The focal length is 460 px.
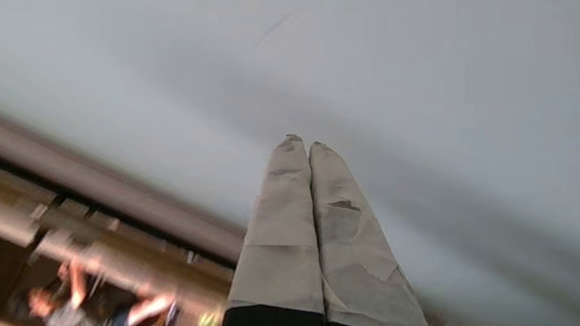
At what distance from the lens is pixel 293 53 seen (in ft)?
1.12

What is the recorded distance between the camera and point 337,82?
357 mm

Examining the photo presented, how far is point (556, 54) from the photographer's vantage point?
0.26 meters

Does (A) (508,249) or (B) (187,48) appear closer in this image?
(B) (187,48)

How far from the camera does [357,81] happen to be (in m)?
0.35

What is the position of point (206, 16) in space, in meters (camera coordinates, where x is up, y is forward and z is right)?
(0.108, 0.338, -0.062)

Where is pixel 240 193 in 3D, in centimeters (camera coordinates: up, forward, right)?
(-4.7, 69.8, -7.7)

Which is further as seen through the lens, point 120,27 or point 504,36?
point 120,27

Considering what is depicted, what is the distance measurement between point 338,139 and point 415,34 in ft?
0.54

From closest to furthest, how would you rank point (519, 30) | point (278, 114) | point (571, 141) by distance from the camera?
point (519, 30) < point (571, 141) < point (278, 114)

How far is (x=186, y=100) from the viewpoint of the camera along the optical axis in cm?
47.3

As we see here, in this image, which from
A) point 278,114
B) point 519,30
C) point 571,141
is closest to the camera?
point 519,30

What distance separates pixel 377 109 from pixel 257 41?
109 mm

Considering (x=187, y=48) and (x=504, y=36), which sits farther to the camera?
(x=187, y=48)

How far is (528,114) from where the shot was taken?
0.32 meters

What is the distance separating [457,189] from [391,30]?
210 mm

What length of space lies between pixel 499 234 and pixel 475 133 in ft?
0.64

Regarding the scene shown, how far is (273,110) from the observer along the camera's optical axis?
0.43 meters

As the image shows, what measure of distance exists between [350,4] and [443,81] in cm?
8.5

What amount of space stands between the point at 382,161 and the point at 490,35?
0.19 m

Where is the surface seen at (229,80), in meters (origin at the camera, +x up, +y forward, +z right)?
(0.074, 0.408, -0.054)

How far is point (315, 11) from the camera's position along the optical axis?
295 millimetres

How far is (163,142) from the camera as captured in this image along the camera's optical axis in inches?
24.16
